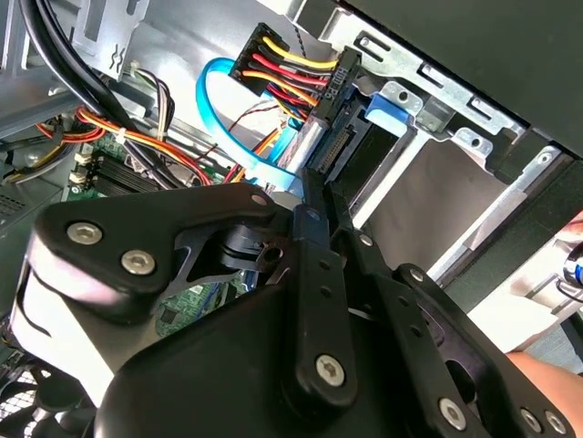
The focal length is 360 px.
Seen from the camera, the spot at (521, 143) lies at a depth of 13 centimetres.
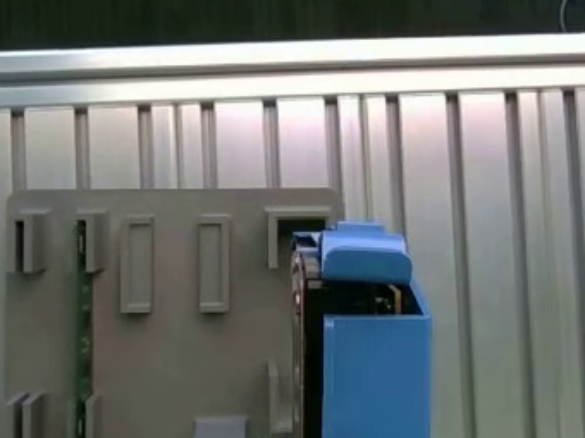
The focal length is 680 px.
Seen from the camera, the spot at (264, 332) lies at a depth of 43 centimetres.
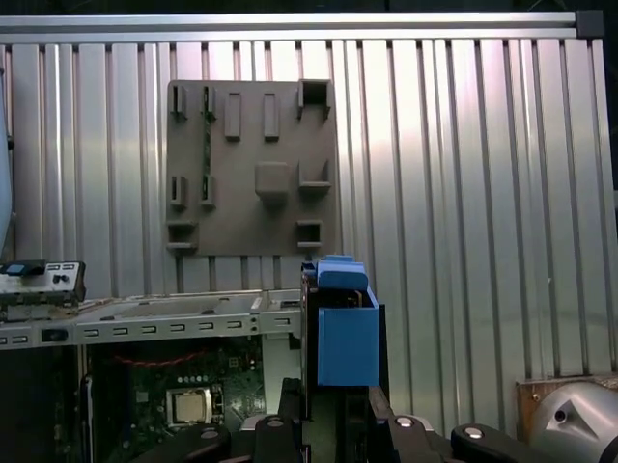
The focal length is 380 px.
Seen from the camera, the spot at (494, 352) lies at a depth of 49 centimetres.
